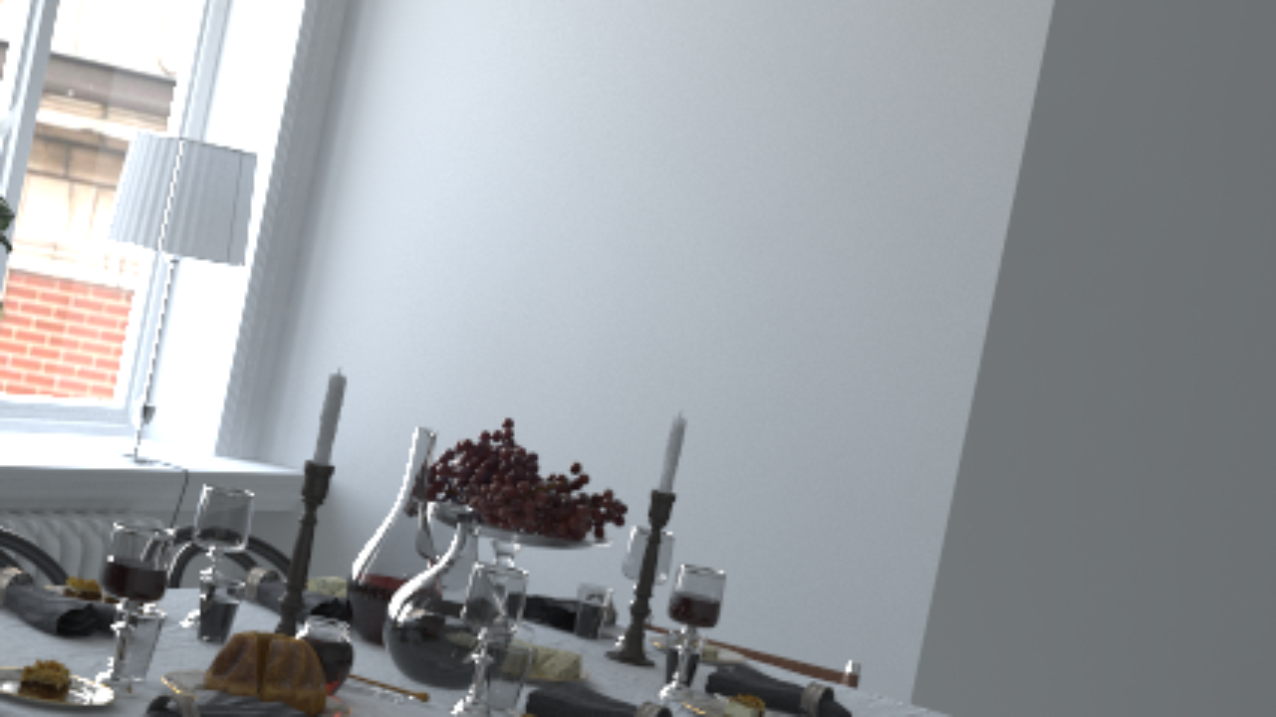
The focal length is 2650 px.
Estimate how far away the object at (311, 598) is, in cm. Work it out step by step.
Endpoints: (228, 593), (350, 607)
Actual size ≈ 20.1 cm
Size in pixels = √((350 - 228)² + (607 - 593)²) = 123 px
Depth = focal length × actual size / size in pixels = 2650 × 20.1 / 123 = 433.0 cm
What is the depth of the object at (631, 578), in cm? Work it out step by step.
Endpoints: (653, 535), (612, 658)
Actual size ≈ 23.3 cm
Size in pixels = √((653 - 612)² + (658 - 535)²) = 130 px
Depth = focal length × actual size / size in pixels = 2650 × 23.3 / 130 = 475.0 cm
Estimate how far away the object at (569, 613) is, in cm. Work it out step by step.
Endpoints: (523, 611), (616, 622)
Actual size ≈ 17.3 cm
Size in pixels = √((616 - 523)² + (622 - 611)²) = 94 px
Depth = focal length × actual size / size in pixels = 2650 × 17.3 / 94 = 487.7 cm
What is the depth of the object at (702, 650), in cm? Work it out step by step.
Endpoints: (655, 655), (749, 653)
Actual size ≈ 17.1 cm
Size in pixels = √((749 - 655)² + (655 - 653)²) = 94 px
Depth = focal length × actual size / size in pixels = 2650 × 17.1 / 94 = 482.1 cm
